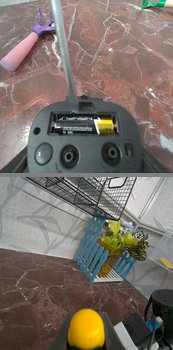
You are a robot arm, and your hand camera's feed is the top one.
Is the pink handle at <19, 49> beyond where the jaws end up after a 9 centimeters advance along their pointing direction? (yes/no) Yes
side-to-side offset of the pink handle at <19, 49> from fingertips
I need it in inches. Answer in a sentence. Compared with the fingertips, the pink handle at <19, 49> sits off to the side by 5.1 inches to the left.
